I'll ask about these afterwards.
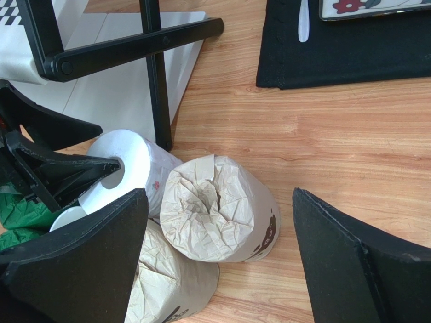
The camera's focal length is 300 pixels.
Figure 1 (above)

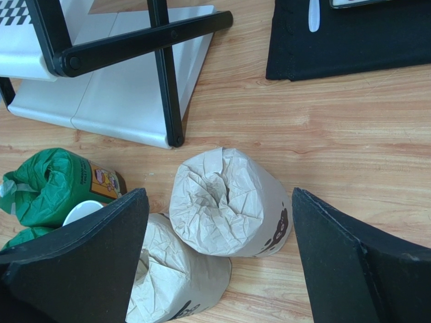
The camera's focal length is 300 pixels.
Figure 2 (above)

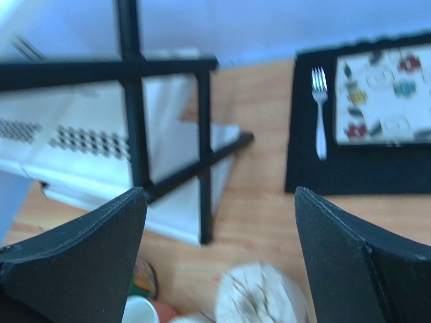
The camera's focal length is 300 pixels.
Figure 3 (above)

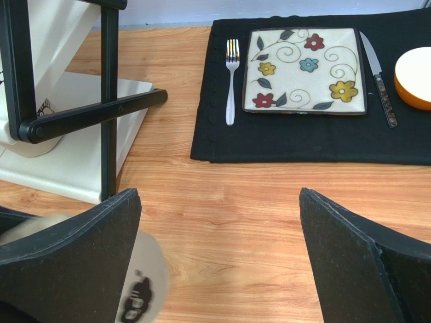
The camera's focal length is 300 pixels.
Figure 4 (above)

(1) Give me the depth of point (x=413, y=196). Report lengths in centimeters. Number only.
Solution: 43.6
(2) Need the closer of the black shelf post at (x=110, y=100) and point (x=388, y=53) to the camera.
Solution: black shelf post at (x=110, y=100)
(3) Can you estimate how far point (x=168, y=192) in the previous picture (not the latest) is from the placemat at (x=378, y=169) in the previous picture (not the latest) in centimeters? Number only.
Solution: 34.1
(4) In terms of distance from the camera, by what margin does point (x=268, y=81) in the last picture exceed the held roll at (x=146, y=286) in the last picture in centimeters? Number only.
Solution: 30.3
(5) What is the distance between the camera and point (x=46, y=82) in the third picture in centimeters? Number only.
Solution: 22.7
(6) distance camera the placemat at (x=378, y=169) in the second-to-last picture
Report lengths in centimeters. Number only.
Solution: 47.7
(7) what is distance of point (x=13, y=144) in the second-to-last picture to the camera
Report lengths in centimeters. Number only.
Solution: 51.5
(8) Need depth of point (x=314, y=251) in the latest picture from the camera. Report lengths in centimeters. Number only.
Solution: 12.3
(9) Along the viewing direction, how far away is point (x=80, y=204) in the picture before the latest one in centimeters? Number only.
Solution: 67.4
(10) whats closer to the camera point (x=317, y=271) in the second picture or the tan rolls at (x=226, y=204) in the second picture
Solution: point (x=317, y=271) in the second picture
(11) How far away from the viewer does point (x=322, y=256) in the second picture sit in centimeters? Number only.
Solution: 10.2
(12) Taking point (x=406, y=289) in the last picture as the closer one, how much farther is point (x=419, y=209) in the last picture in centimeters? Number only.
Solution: 36.6
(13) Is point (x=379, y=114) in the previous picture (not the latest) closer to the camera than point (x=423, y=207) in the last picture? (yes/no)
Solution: No.
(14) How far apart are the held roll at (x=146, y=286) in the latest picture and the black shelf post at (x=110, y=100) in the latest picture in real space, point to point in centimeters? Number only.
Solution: 28.2
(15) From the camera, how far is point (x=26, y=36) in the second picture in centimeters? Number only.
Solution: 29.9
